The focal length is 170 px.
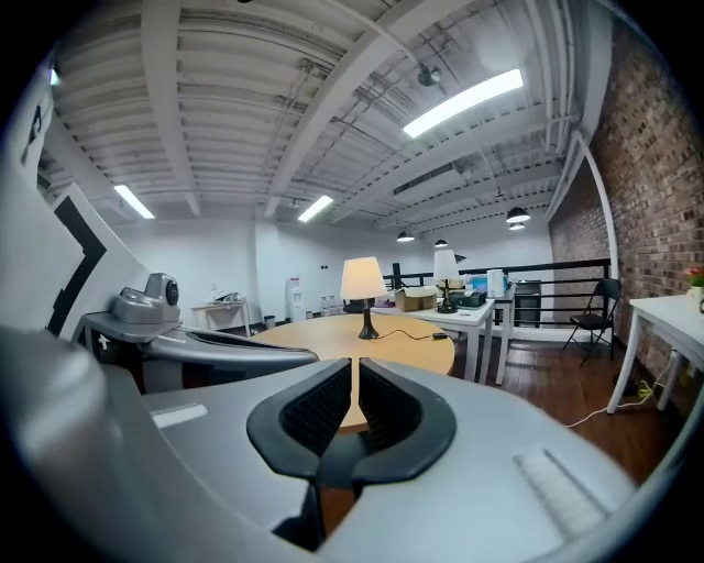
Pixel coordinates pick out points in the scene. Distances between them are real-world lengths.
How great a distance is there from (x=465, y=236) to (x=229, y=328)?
737.6cm

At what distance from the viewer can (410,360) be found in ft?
1.629

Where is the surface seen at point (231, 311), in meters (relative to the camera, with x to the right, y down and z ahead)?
(-2.857, 0.823, 3.309)

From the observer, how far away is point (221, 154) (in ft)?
5.697

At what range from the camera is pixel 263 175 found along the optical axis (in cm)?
252.0

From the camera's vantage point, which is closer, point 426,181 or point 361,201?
point 426,181

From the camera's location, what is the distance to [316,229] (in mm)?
4593

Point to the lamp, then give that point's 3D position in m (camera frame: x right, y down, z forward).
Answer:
(362, 279), at (0.035, 0.014, 0.675)

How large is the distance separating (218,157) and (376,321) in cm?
314.7

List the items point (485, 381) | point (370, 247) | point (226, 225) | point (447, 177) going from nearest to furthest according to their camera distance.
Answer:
point (485, 381) < point (447, 177) < point (226, 225) < point (370, 247)

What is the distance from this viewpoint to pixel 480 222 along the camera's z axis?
14.810 feet

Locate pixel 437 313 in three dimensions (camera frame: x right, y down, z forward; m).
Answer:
(0.512, 0.230, 0.943)

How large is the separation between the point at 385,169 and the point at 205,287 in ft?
14.746

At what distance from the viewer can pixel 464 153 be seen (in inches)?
71.01

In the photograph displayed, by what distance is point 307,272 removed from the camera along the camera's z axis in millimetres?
4414

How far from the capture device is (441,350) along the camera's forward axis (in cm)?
52.2

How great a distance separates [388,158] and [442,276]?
2.573m

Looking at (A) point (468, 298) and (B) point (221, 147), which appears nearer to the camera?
(A) point (468, 298)
